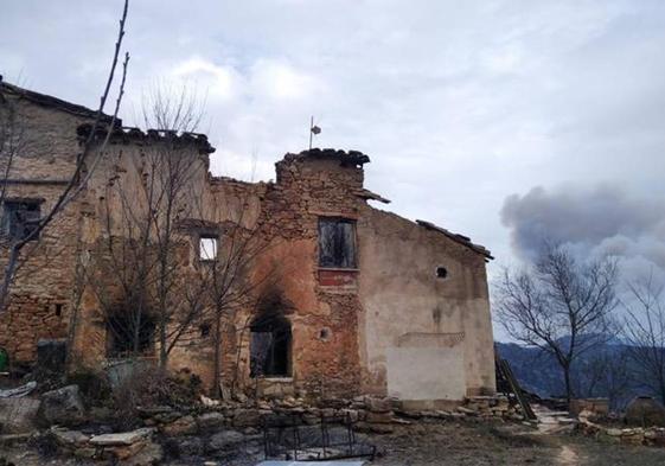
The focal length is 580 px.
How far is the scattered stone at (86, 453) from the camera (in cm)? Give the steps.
Edge pixels: (74, 453), (95, 453)
Physical size ≈ 34.4 cm
Size in pixels = 95 - 74 = 21 px
Depth = focal length · physical size / size in pixels = 580 · 34.4 / 21 = 950.1 cm
